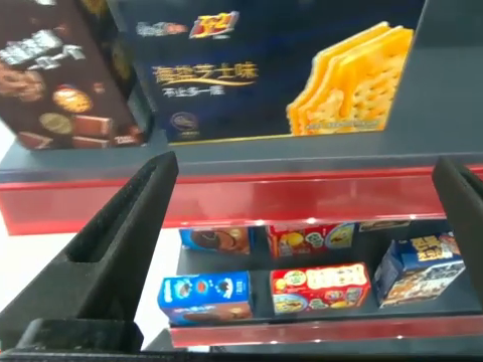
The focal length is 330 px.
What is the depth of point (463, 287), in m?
0.535
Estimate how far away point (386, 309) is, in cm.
52.2
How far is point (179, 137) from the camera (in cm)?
20.9
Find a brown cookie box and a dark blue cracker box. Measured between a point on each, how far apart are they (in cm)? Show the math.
Brown cookie box: at (31, 65), depth ~ 16.6 cm
Dark blue cracker box: at (201, 298), depth ~ 46.4 cm
Offset across the image ~ 21.8 cm
Depth offset = 46.4 - 16.6 = 29.8 cm
Total distance = sqrt(offset across the image**2 + depth offset**2) = sqrt(21.8**2 + 29.8**2) = 36.9 cm
